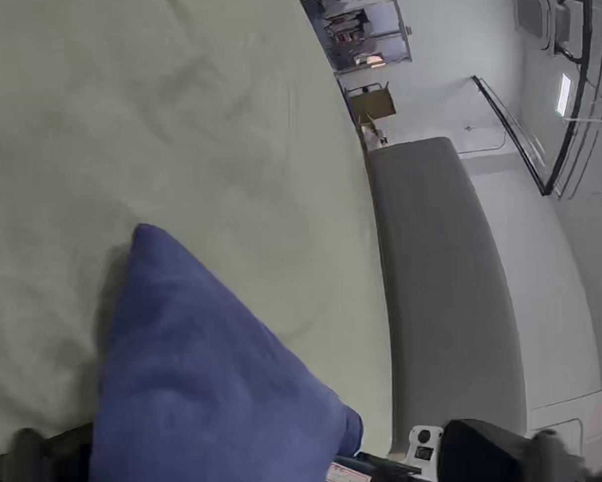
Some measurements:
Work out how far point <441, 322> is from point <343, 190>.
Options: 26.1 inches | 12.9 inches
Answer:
26.1 inches
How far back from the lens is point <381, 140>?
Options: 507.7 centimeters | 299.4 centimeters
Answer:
507.7 centimeters
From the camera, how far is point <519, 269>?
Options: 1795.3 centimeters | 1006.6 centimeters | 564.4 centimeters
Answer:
564.4 centimeters
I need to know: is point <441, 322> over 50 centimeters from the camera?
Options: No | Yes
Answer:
Yes
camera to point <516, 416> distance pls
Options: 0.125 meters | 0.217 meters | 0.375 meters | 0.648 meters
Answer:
0.648 meters
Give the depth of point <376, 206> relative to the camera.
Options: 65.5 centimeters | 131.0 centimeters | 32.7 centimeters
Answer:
131.0 centimeters
